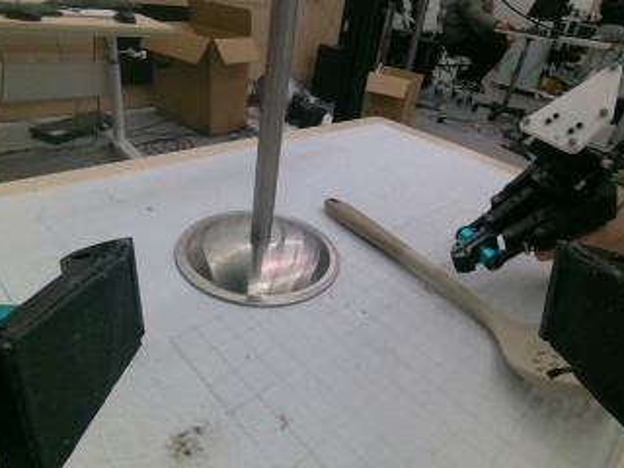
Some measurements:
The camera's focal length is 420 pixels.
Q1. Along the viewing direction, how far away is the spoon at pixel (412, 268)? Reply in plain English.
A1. Roughly 16.1 in.

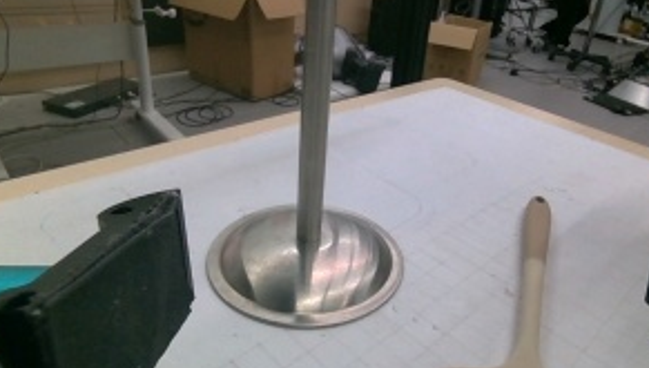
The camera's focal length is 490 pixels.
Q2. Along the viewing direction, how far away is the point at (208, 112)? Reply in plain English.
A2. Roughly 91.3 in.

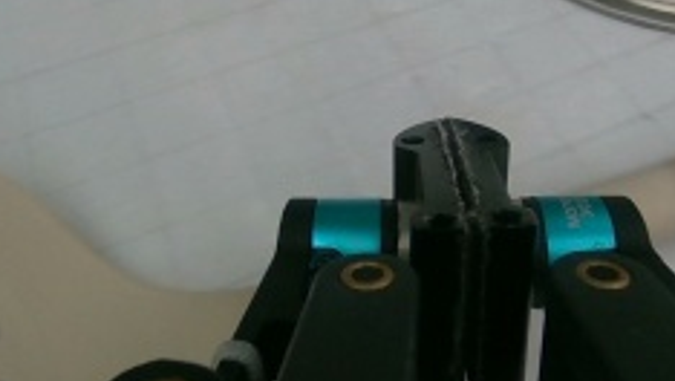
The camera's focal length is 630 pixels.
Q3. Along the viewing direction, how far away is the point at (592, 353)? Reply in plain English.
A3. Roughly 2.2 in.

